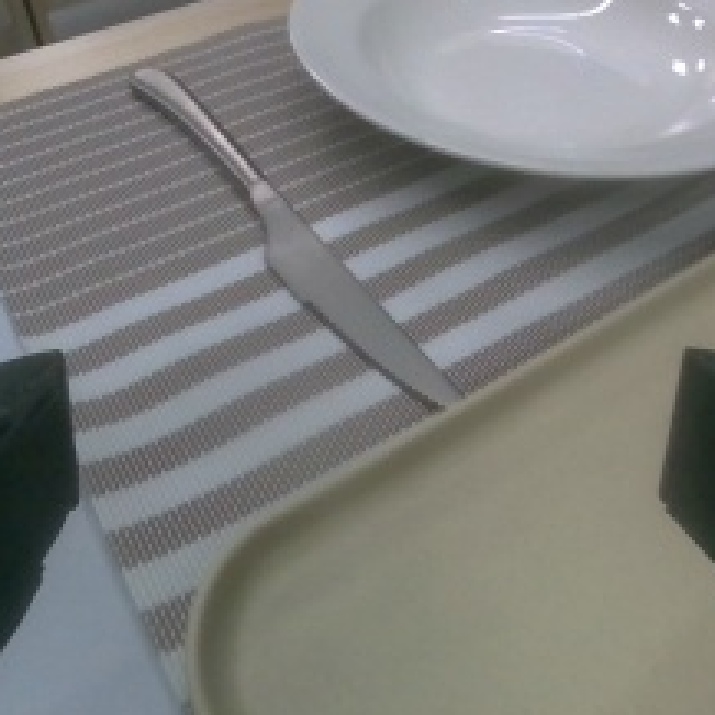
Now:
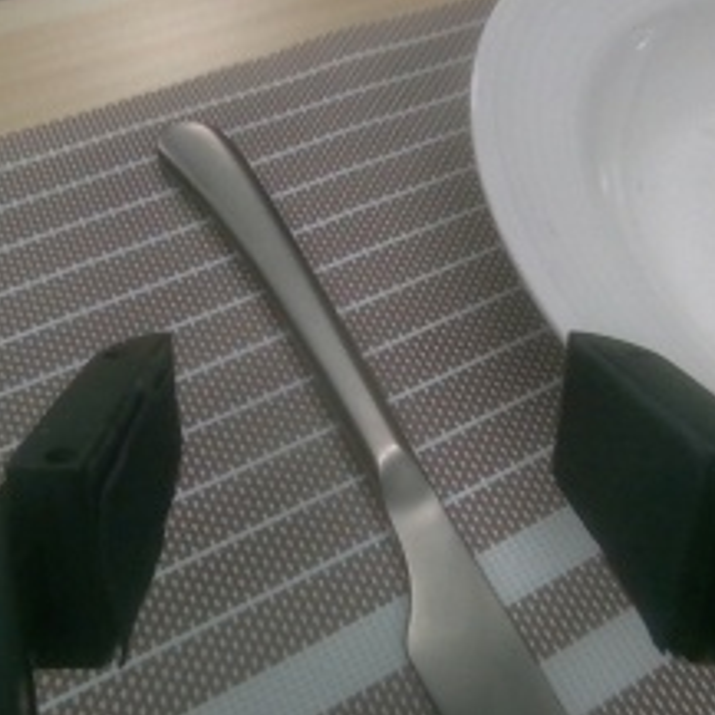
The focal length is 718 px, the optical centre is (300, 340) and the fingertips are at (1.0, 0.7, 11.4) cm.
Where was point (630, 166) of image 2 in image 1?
[395, 60]
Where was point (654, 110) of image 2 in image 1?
[412, 35]
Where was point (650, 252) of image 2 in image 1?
[414, 94]
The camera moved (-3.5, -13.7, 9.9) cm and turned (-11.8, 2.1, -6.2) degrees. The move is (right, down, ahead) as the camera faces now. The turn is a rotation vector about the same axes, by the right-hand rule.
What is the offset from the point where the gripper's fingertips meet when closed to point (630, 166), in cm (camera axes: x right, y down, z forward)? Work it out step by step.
Same point in image 1: (395, 60)
Lens distortion: small
Without the rotation = (395, 60) rotated by (11.8, -2.1, 6.2) degrees = (419, -113)
Disparity in y = -113 − 166 = -279 px
Pixels from centre = -113 − 340 = -453 px
Depth = (focal length × move down − pixels from centre × move ahead) / disparity = (718 × (-13.7) − (-453) × 9.9) / (-279) = (-9836.6 − (-4484.7)) / (-279) = -5351.9 / (-279) = 19.2 cm
Right of the camera = (x − centre x) × depth / focal length = (630 − 300) × 19.2 / 718 = 8.8 cm
Down from the camera = (y − centre y) × depth / focal length = (166 − 340) × 19.2 / 718 = -4.7 cm
From the fingertips = (right, down, depth) − fingertips = (8.8, -4.7, 19.2) − (1.0, 0.7, 11.4) = (7.8, -5.4, 7.8) cm
Between the fingers? no
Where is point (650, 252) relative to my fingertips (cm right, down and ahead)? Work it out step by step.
Same point in image 1: (414, 94)
Lens distortion: small
Without the rotation = (414, 94) rotated by (11.8, -2.1, 6.2) degrees = (434, -70)
Disparity in y = -70 − 252 = -322 px
Pixels from centre = -70 − 340 = -410 px
Depth = (focal length × move down − pixels from centre × move ahead) / disparity = (718 × (-13.7) − (-410) × 9.9) / (-322) = (-9836.6 − (-4059)) / (-322) = -5777.6 / (-322) = 17.9 cm
Right of the camera = (x − centre x) × depth / focal length = (650 − 300) × 17.9 / 718 = 8.7 cm
Down from the camera = (y − centre y) × depth / focal length = (252 − 340) × 17.9 / 718 = -2.2 cm
From the fingertips = (right, down, depth) − fingertips = (8.7, -2.2, 17.9) − (1.0, 0.7, 11.4) = (7.7, -2.9, 6.5) cm
Between the fingers? no
